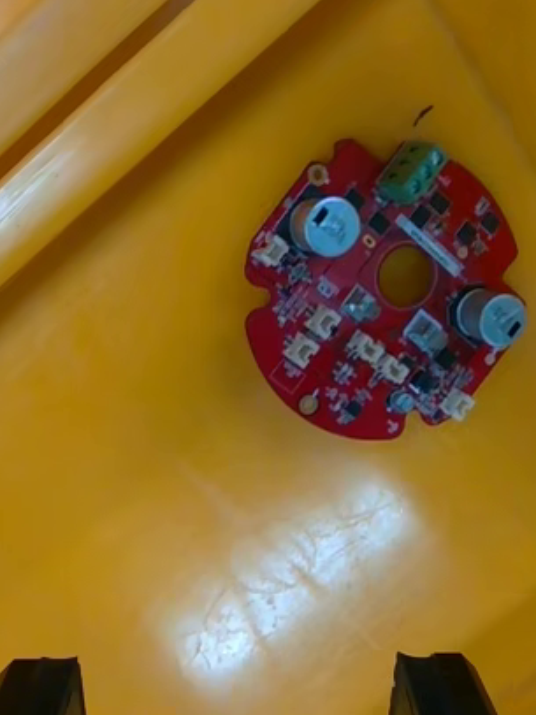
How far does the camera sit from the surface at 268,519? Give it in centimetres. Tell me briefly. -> It's 24.4 cm away.
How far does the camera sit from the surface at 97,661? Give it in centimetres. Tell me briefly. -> It's 25.2 cm away.
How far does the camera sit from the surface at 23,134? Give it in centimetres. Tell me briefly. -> It's 13.1 cm away.
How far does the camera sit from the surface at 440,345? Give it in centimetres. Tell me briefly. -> It's 22.1 cm away.
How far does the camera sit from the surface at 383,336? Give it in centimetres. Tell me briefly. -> It's 21.7 cm away.
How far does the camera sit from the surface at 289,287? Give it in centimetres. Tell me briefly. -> It's 20.5 cm away.
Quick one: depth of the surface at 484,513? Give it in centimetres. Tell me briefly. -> Somewhere near 26.0 cm.
